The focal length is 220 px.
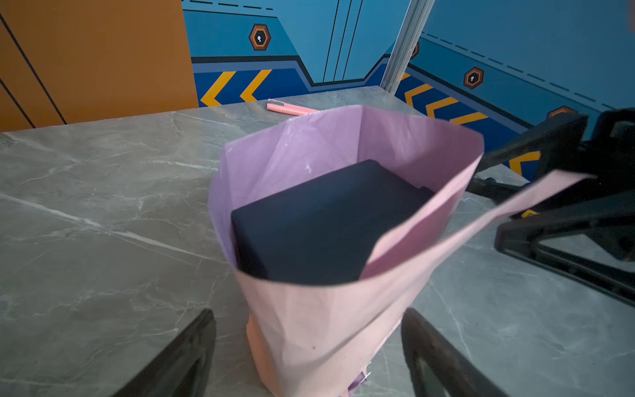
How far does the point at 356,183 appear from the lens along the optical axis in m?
0.169

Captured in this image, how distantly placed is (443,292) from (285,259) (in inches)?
9.58

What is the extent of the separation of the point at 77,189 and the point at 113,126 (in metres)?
0.133

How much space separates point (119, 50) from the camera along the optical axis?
342mm

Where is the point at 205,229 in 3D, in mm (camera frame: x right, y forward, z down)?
(-124, 266, 38)

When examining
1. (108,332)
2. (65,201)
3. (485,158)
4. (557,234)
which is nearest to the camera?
(557,234)

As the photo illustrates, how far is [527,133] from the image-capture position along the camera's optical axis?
154 millimetres

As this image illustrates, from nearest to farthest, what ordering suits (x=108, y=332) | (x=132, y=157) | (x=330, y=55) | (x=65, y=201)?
(x=108, y=332) < (x=65, y=201) < (x=132, y=157) < (x=330, y=55)

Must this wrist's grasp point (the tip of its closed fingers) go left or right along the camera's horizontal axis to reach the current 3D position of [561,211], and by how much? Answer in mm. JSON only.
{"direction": "right", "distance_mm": 114}

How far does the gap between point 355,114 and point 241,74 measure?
37.5cm

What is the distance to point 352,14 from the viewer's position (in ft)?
1.736

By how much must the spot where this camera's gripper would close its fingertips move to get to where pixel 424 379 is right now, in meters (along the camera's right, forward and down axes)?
(0.042, -0.014, 0.011)

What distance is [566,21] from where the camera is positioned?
1.419 feet

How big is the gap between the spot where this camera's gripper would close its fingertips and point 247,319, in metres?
0.144

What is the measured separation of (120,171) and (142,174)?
0.027 meters

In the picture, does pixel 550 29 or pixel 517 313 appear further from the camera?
pixel 550 29

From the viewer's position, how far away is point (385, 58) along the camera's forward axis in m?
0.686

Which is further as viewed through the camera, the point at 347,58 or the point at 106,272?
the point at 347,58

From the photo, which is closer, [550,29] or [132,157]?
[132,157]

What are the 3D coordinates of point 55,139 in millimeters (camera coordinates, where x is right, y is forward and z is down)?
(-361, 316, -73)

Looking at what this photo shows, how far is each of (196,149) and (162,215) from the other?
12.7 cm

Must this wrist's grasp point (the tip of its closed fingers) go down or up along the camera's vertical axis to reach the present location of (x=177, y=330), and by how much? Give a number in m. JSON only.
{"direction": "down", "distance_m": 0.061}

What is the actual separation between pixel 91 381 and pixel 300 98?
536mm

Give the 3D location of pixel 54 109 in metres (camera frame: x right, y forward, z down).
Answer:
(-0.388, 0.338, -0.121)

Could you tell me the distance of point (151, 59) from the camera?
0.369 meters

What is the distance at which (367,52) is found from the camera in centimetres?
63.1

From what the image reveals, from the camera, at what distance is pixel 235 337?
7.90 inches
